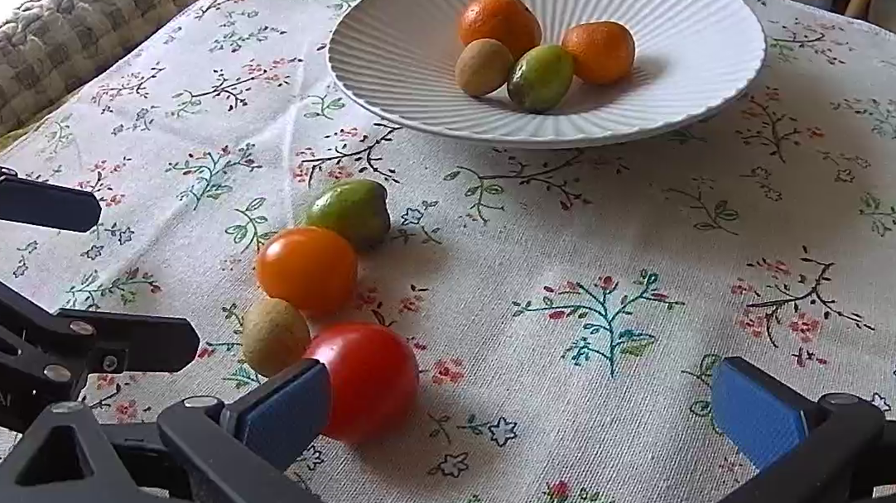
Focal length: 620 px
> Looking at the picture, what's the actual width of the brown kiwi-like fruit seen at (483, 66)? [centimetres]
~2.5 centimetres.
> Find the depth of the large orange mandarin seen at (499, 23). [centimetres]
~28.7 centimetres.
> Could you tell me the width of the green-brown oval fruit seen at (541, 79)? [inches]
~1.1 inches.
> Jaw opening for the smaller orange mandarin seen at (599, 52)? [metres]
~0.032 metres.
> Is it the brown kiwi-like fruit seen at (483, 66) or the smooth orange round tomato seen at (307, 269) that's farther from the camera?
The brown kiwi-like fruit.
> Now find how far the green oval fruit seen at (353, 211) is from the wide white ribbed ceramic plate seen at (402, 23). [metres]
~0.140 metres.
